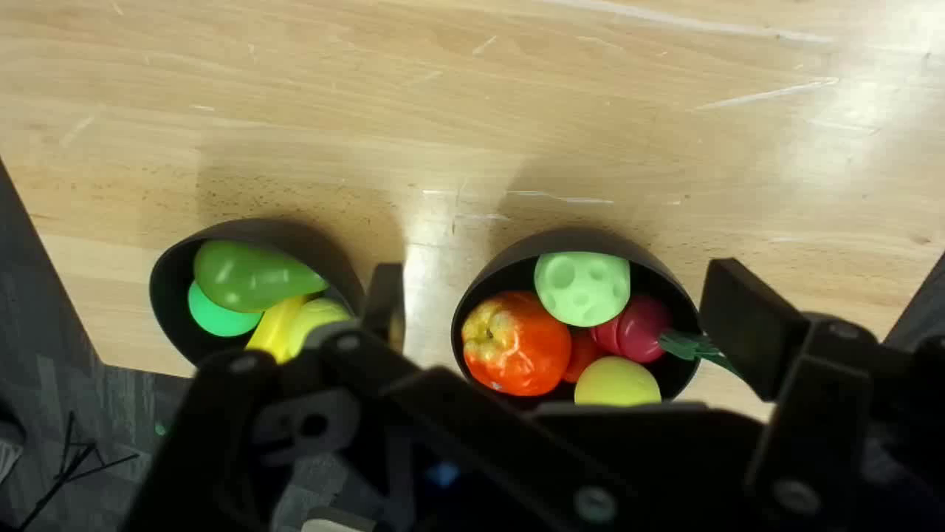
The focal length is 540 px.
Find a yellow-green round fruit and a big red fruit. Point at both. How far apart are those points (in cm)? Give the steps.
Yellow-green round fruit: at (619, 381), depth ≈ 37.2 cm
Big red fruit: at (517, 343), depth ≈ 36.3 cm
Offset across the image ≈ 7.6 cm
Depth offset = 37.2 - 36.3 = 0.9 cm
Distance = sqrt(offset across the image^2 + depth offset^2) = sqrt(7.6^2 + 0.9^2) = 7.7 cm
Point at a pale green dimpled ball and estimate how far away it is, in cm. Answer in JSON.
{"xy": [582, 288], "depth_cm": 35.5}
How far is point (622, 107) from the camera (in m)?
0.341
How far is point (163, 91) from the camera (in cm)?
38.4
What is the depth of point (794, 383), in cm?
8.8
